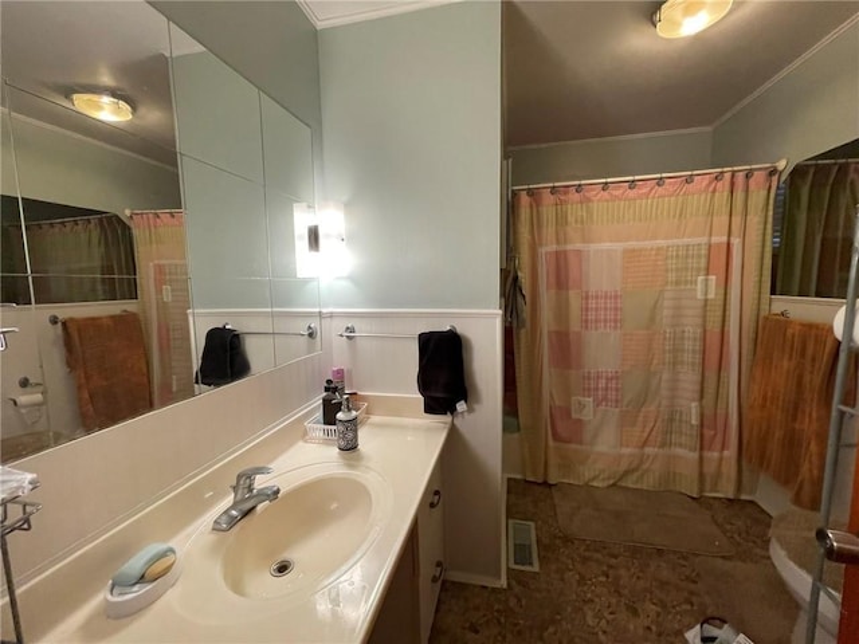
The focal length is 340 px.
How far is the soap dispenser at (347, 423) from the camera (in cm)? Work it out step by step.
Edges: (346, 394), (347, 451)
Physical size ~ 19.9 cm
Size in pixels = sqrt((347 - 346)**2 + (451 - 394)**2) = 57 px
Depth = focal length * physical size / size in pixels = 340 * 19.9 / 57 = 118.7 cm
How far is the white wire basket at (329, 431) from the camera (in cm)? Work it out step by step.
Edges: (305, 433), (367, 416)
Physical size ~ 24.4 cm
Size in pixels = sqrt((367 - 305)**2 + (433 - 416)**2) = 64 px
Depth = focal length * physical size / size in pixels = 340 * 24.4 / 64 = 129.6 cm
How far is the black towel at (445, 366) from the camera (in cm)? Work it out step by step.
Edges: (436, 330), (444, 415)
Physical size ~ 34.4 cm
Size in pixels = sqrt((444 - 436)**2 + (415 - 330)**2) = 85 px
Depth = focal length * physical size / size in pixels = 340 * 34.4 / 85 = 137.6 cm
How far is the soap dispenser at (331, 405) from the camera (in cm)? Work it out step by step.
Edges: (331, 379), (331, 426)
Physical size ~ 18.1 cm
Size in pixels = 426 - 379 = 47 px
Depth = focal length * physical size / size in pixels = 340 * 18.1 / 47 = 130.9 cm
